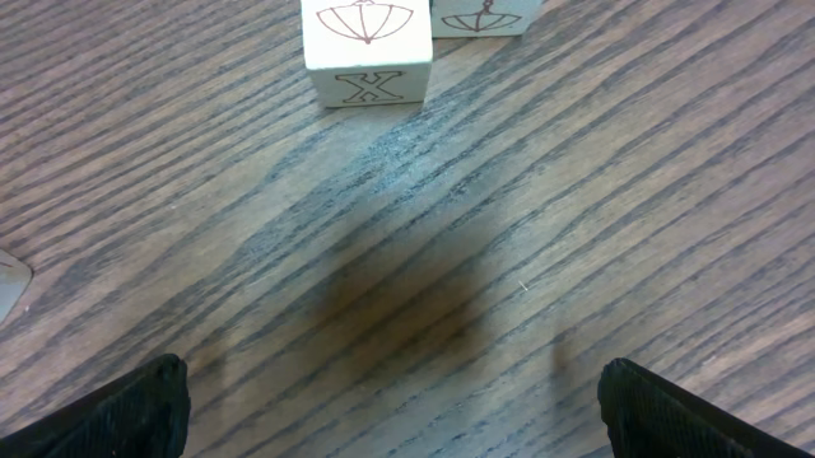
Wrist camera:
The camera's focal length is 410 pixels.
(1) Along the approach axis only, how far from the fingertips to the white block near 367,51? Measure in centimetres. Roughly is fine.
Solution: 3 cm.
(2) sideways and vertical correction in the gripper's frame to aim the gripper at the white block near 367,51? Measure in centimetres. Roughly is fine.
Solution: Left: 1 cm, up: 7 cm.
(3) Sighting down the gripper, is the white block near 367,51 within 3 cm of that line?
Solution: No.
